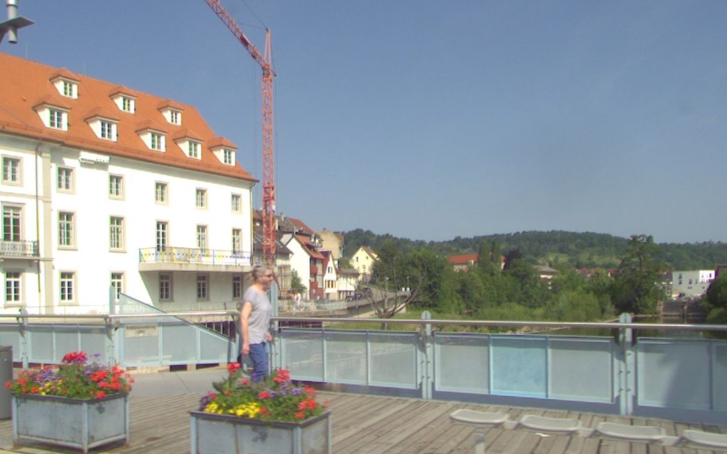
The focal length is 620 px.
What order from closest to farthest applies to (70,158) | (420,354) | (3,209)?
(420,354), (3,209), (70,158)

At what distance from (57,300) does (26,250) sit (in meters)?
3.57

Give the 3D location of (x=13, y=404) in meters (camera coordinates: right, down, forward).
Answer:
(-3.89, 1.88, 6.39)

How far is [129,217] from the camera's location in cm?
4117

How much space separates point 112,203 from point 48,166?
5.02 metres

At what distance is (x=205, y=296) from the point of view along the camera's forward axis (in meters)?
46.5

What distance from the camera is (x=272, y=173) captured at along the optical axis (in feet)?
256

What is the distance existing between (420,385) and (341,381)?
1.11 meters

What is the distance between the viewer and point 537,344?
758 cm

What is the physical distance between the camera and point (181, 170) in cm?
4524

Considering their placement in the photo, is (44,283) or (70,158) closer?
(44,283)

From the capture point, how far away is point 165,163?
1709 inches

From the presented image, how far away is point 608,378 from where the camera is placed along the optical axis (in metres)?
7.28

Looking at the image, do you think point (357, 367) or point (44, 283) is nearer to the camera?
point (357, 367)

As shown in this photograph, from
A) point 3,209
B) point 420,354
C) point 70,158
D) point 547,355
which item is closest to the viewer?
point 547,355

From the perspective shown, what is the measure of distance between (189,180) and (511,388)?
41.4 meters

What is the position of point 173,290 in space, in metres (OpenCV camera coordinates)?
(-13.73, 4.36, 43.76)

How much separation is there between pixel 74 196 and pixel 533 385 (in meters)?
36.7

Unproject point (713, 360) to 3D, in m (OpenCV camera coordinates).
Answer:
(3.63, 1.36, 6.92)

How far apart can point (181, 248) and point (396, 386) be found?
3833 cm

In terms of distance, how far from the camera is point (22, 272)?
34266mm

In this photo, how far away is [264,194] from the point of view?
254 feet

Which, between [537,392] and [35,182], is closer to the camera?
[537,392]
